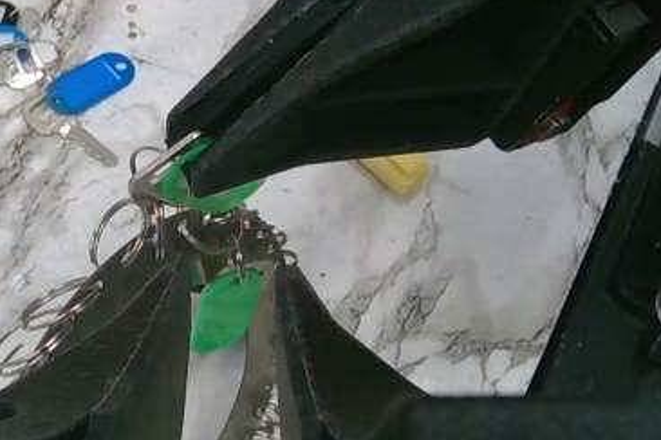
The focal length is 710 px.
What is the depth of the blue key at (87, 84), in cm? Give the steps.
True size ≈ 4.8 cm
Edge pixels: (49, 104), (131, 63)
Size in pixels = √((131 - 49)² + (104 - 63)²) = 92 px
Distance = focal length · true size / size in pixels = 710 · 4.8 / 92 = 37.0 cm
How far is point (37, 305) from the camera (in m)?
0.302
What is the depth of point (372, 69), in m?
0.158
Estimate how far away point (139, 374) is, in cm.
9.0
